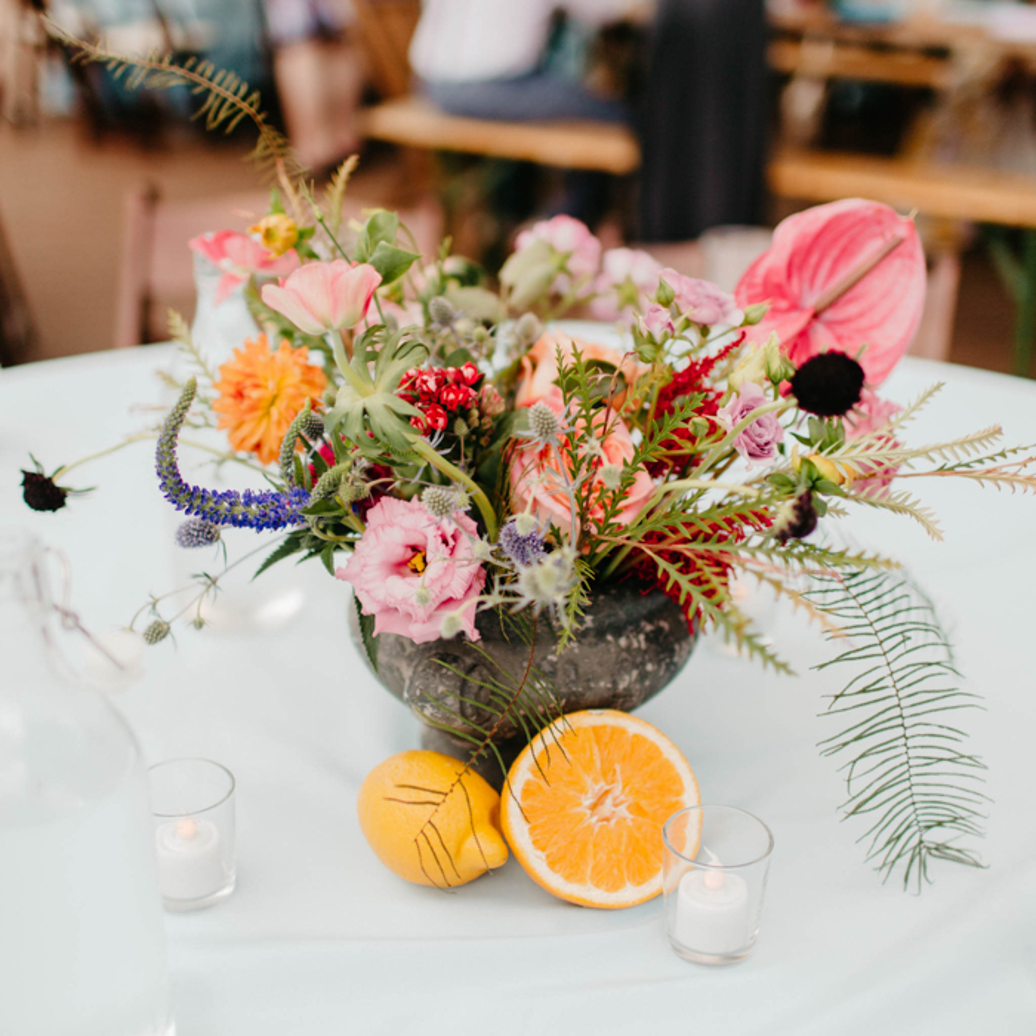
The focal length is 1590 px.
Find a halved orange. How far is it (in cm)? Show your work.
Position in the image: (595, 807)
Edges: (564, 899), (628, 714)
Size in pixels = √((628 − 564)² + (899 − 714)²) = 196 px
Physical size ≈ 8.2 cm
Depth = focal length × physical size ÷ size in pixels = 1590 × 8.2 ÷ 196 = 66.5 cm
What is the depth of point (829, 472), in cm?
61.6
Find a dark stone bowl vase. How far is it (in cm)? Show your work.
Position in the image: (577, 672)
Edges: (397, 696), (693, 634)
Size in pixels = √((693 − 397)² + (696 − 634)²) = 302 px
Physical size ≈ 13.1 cm
Depth = focal length × physical size ÷ size in pixels = 1590 × 13.1 ÷ 302 = 69.0 cm
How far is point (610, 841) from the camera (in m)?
0.667
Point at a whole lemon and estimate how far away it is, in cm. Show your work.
Position in the image: (431, 819)
Edges: (366, 777), (502, 865)
Size in pixels = √((502 − 366)² + (865 − 777)²) = 162 px
Physical size ≈ 6.8 cm
Depth = focal length × physical size ÷ size in pixels = 1590 × 6.8 ÷ 162 = 66.7 cm
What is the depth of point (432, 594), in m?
0.632
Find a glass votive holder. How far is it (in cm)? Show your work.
Position in the image: (714, 881)
Edges: (711, 962), (718, 805)
Size in pixels = √((718 − 711)² + (962 − 805)²) = 157 px
Physical size ≈ 6.3 cm
Depth = focal length × physical size ÷ size in pixels = 1590 × 6.3 ÷ 157 = 63.8 cm
